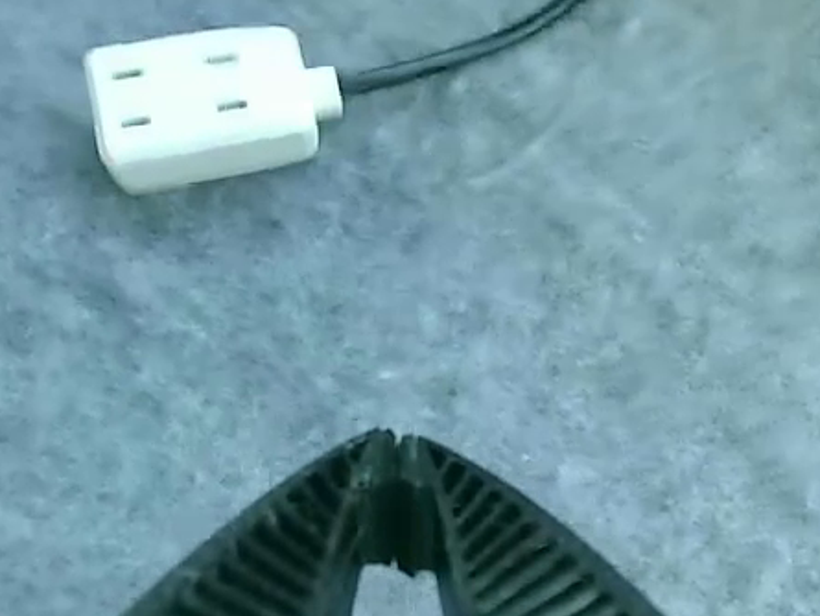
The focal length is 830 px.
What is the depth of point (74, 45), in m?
0.211
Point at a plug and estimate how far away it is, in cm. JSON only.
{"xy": [198, 107], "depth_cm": 19.2}
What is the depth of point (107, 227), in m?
0.204
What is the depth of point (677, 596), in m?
0.203
